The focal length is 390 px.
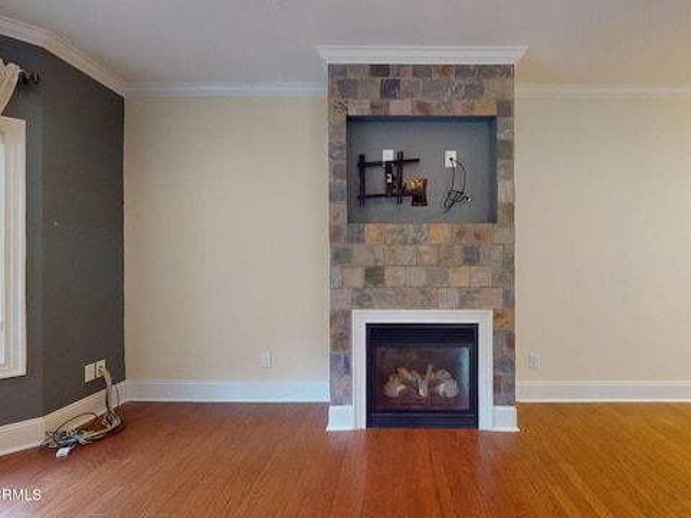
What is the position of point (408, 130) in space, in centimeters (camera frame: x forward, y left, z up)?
(301, -50, 101)

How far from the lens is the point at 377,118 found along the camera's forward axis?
2.96 meters

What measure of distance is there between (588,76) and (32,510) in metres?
4.52

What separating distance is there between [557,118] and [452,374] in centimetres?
232

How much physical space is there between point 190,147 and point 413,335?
2.48 m

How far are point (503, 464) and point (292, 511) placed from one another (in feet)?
4.09

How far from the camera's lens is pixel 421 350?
285 centimetres

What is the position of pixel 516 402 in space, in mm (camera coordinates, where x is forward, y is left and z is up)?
(2907, -1345, -1124)

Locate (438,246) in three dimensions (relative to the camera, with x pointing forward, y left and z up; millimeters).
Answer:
(2753, -684, 88)

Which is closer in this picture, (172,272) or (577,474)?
(577,474)

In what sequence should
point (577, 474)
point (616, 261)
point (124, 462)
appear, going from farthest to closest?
point (616, 261)
point (124, 462)
point (577, 474)

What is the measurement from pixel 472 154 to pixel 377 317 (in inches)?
57.3

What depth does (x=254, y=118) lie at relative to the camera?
11.4 feet

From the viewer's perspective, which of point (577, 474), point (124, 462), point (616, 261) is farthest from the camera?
point (616, 261)

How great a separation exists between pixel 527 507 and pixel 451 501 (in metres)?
0.38

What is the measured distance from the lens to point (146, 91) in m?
3.55

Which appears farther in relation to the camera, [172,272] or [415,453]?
[172,272]

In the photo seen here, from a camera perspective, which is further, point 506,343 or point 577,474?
point 506,343

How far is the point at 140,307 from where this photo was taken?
3599mm

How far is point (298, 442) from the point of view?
2708 mm

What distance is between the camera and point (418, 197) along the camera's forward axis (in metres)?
2.93

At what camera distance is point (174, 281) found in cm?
356

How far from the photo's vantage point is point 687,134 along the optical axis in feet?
9.84
